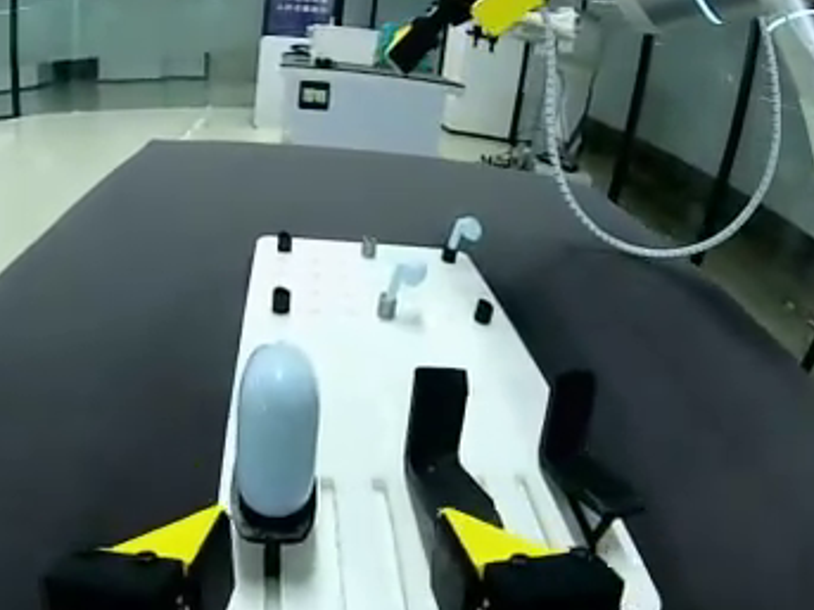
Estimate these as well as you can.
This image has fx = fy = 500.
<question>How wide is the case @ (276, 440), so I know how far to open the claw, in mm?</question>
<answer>Around 23 mm across.</answer>
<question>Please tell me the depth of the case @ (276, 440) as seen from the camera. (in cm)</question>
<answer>13 cm, roughly.</answer>
